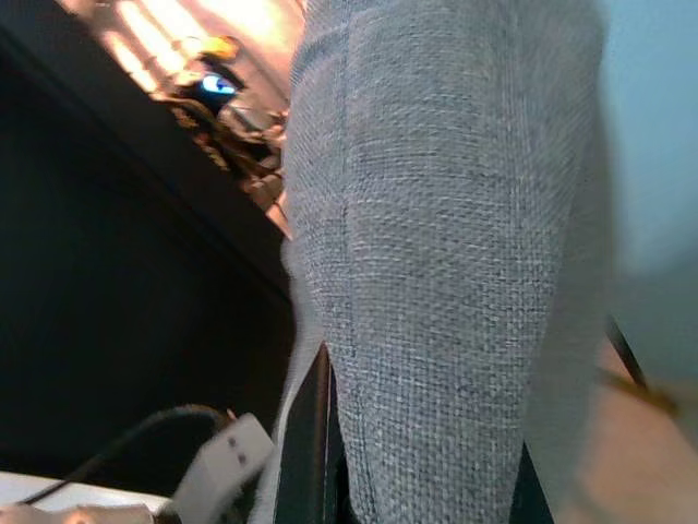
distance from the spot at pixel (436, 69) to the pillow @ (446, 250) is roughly 30 mm
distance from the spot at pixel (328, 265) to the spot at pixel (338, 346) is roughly 14 mm
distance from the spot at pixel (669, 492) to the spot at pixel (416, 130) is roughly 1034 mm
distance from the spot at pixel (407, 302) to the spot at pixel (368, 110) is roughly 33 mm
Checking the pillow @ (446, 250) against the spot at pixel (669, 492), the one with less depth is the pillow @ (446, 250).
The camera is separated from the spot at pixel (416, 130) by 69 mm.
